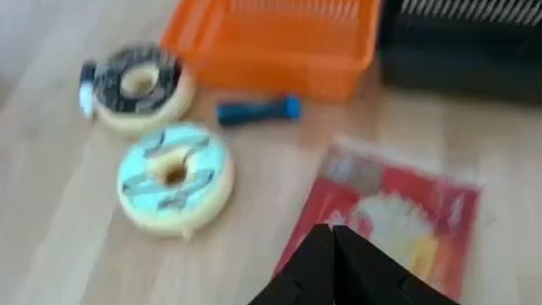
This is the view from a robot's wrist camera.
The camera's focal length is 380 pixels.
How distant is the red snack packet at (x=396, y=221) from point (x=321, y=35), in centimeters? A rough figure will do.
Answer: roughly 18 centimeters
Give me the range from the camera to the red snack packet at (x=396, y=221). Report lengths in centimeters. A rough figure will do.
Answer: roughly 25 centimeters
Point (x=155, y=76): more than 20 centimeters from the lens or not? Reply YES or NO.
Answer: YES
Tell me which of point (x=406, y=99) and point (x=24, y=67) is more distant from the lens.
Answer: point (x=24, y=67)
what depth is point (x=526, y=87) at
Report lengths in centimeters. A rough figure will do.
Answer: roughly 25 centimeters
